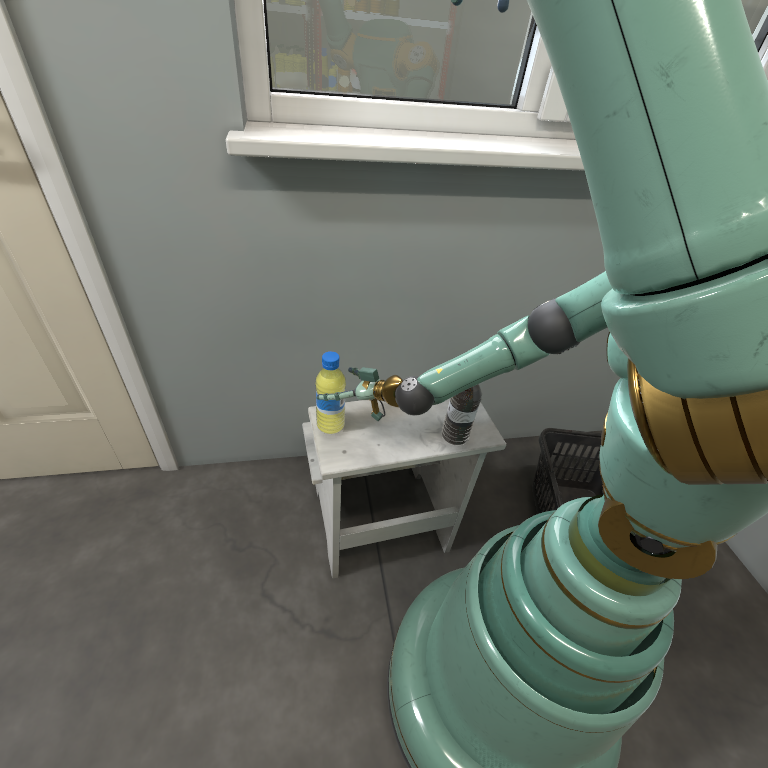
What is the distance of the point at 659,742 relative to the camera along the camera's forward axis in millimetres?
955

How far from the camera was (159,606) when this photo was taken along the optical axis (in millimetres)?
1078

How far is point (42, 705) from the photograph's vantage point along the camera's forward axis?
0.91 m

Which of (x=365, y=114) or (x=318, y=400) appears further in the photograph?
(x=365, y=114)

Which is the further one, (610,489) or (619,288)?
(610,489)

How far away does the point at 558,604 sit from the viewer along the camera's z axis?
0.55 metres

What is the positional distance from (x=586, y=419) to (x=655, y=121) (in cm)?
160.5

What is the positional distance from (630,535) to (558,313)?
322mm

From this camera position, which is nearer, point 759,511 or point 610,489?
point 759,511

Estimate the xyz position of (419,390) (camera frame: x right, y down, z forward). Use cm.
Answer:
(5.8, 1.1, 69.3)

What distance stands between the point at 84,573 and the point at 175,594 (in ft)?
0.83

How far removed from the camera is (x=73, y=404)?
1171 millimetres

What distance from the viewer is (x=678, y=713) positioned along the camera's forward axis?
39.32 inches

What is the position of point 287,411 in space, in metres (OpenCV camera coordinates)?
(-0.298, 0.085, 1.318)

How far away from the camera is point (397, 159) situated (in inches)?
32.97

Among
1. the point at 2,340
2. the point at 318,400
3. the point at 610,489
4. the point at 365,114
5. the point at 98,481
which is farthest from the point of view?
the point at 98,481

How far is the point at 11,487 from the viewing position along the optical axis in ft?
4.23

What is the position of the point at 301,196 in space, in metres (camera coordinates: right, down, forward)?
(-0.176, -0.399, 0.908)

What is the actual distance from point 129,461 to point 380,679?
974 millimetres

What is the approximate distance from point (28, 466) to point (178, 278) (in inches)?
32.70

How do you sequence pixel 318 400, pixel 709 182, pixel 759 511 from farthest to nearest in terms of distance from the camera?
pixel 318 400, pixel 759 511, pixel 709 182

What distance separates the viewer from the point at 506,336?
2.232 ft

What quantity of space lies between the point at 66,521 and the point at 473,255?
135.2cm
